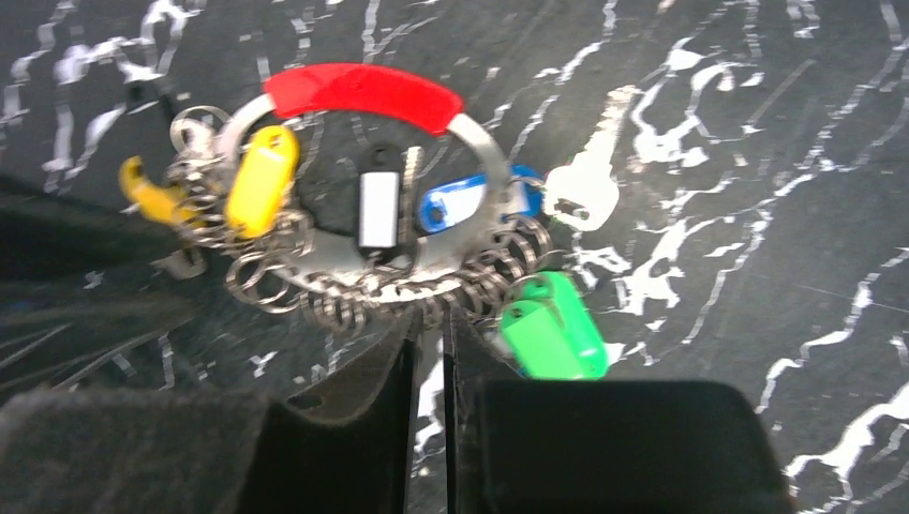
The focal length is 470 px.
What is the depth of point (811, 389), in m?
0.172
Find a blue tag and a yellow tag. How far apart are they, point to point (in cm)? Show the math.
Blue tag: pixel (449, 202), depth ≈ 18.4 cm
Yellow tag: pixel (272, 154), depth ≈ 18.8 cm
Difference across the image ≈ 7.5 cm
Depth difference = 18.8 - 18.4 = 0.4 cm
Total distance = √(difference across the image² + depth difference²) = √(7.5² + 0.4²) = 7.5 cm
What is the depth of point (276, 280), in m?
0.210
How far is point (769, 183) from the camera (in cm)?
16.2
